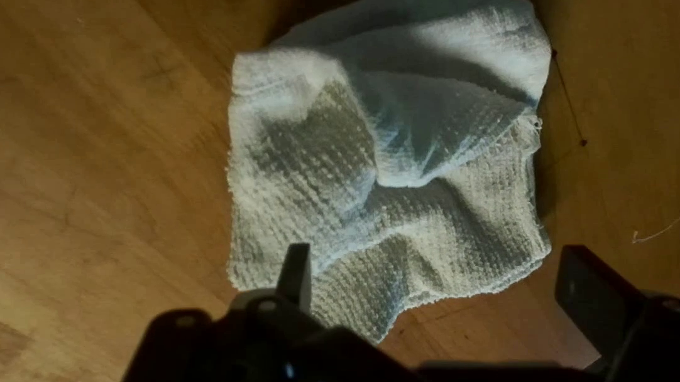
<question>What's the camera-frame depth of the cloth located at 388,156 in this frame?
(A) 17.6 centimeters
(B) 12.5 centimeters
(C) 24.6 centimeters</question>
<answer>A</answer>
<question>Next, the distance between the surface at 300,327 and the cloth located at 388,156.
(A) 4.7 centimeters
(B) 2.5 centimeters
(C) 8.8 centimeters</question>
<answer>C</answer>
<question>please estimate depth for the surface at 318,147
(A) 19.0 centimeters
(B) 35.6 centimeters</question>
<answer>A</answer>
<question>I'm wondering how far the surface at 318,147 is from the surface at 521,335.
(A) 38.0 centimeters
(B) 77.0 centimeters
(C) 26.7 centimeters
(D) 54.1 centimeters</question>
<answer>C</answer>
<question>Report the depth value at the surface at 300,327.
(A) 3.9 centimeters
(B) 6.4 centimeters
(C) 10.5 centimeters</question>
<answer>C</answer>
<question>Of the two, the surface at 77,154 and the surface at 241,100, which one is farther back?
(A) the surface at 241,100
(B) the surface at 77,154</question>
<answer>B</answer>
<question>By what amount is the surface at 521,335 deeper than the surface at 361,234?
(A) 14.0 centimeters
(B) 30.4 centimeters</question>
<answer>A</answer>
